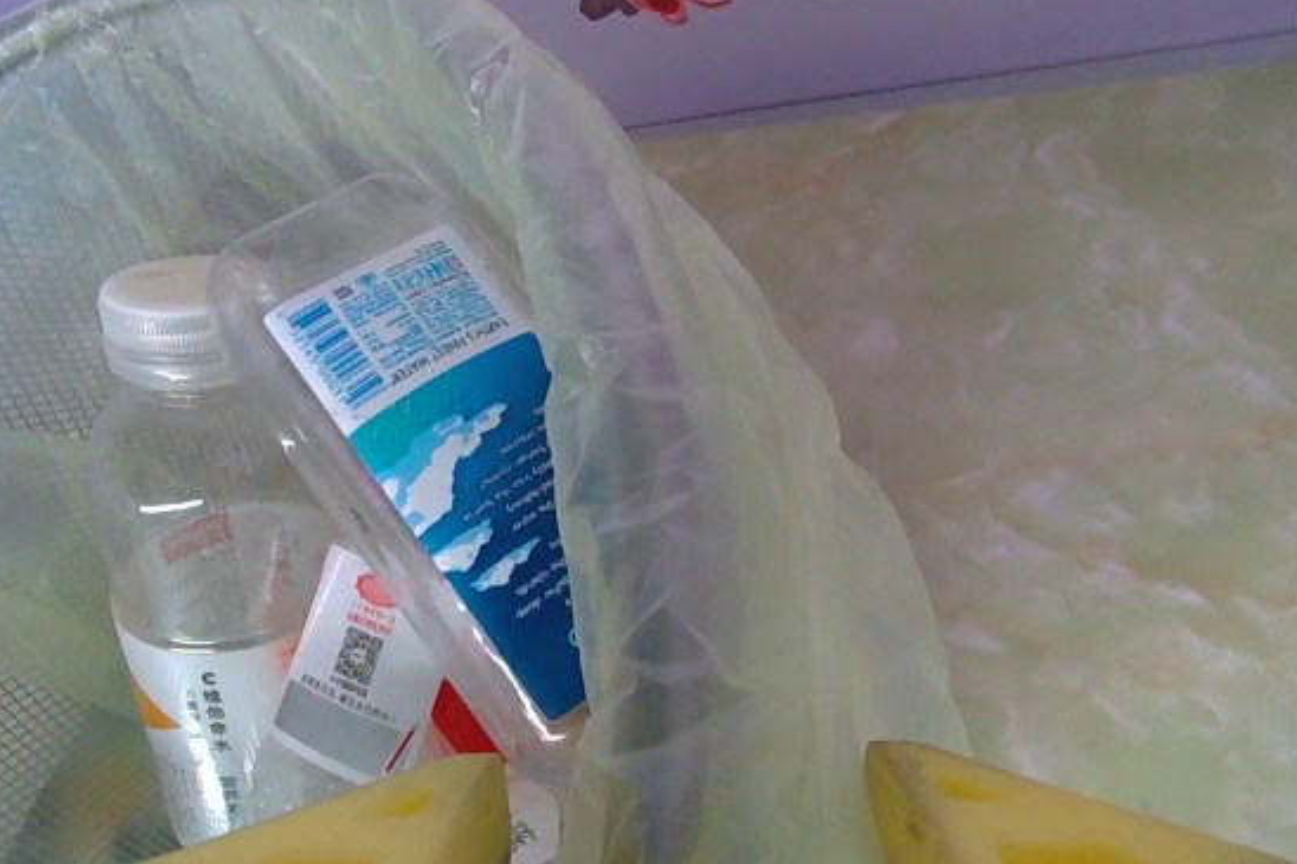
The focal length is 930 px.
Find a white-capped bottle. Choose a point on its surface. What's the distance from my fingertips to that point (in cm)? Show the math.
Where the fingertips would meet: pixel (684, 791), depth ≈ 9.3 cm
White-capped bottle: pixel (211, 524), depth ≈ 23.1 cm
Forward = object depth − fingertip depth = 23.1 − 9.3 = 13.8 cm
Right of the fingertips ≈ -11.7 cm
Down from the fingertips ≈ -1.3 cm
Distance = √(forward² + right² + down²) = √(13.8² + (-11.7)² + (-1.3)²) = 18.1 cm
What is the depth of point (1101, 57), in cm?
40.4
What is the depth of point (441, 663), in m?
0.18
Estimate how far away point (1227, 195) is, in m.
0.35
